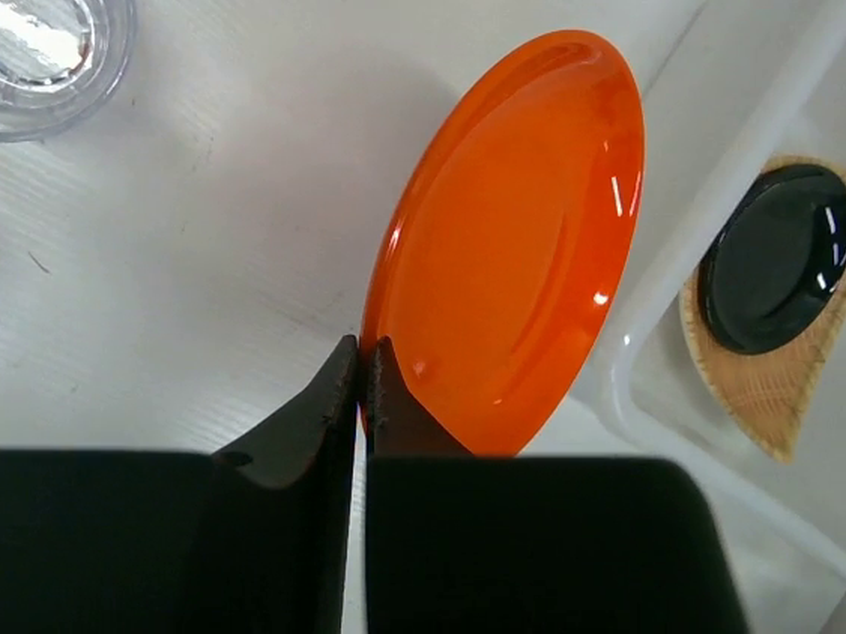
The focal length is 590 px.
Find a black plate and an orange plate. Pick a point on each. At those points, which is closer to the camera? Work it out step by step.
Black plate: at (771, 269), depth ≈ 45.2 cm
Orange plate: at (504, 254), depth ≈ 20.0 cm
Comparison: 20.0 < 45.2
Closer to the camera: orange plate
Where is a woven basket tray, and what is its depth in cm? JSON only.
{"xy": [765, 389], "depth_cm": 47.2}
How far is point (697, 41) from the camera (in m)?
0.362
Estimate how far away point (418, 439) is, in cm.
8.3
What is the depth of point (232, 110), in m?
0.290
